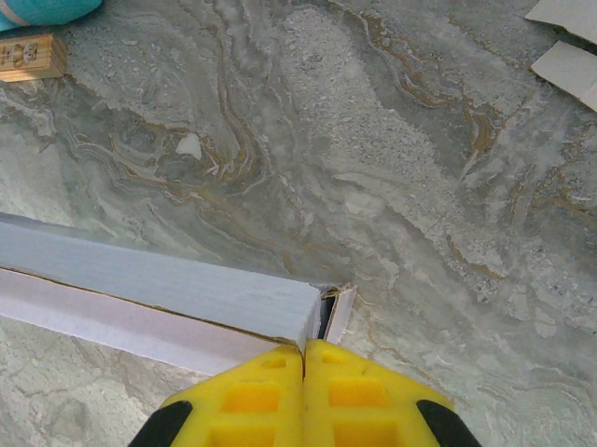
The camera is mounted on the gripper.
The wooden block located at x=30, y=58 is located 337 mm from the end effector's fingertips.
